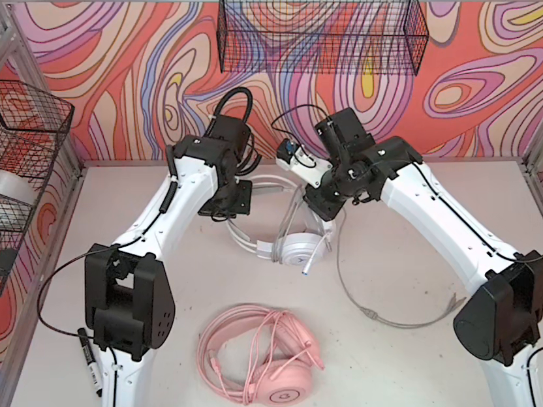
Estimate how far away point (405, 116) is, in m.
1.197
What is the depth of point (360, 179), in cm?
65.6
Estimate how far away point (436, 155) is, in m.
1.290
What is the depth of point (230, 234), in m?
0.898
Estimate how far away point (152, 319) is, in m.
0.556
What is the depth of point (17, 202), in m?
0.722
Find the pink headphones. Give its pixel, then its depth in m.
(293, 357), 0.774 m
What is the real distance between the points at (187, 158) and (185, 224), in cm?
10.2
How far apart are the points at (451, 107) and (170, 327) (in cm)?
88.8
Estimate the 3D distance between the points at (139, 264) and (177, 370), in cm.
41.7
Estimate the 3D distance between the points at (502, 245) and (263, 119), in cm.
74.6
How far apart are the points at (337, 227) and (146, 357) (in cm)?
45.3
